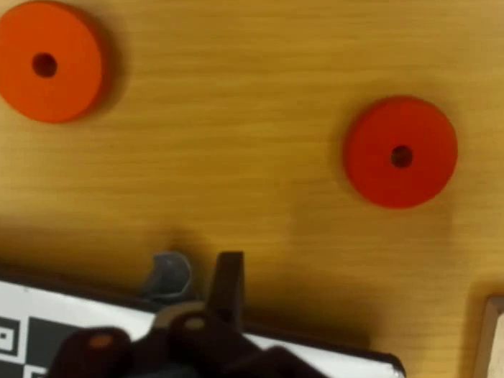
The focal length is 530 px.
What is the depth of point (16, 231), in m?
0.187
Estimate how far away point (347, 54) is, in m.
0.171
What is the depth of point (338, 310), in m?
0.198
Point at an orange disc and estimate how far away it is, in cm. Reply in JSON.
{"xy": [47, 54], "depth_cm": 16.3}
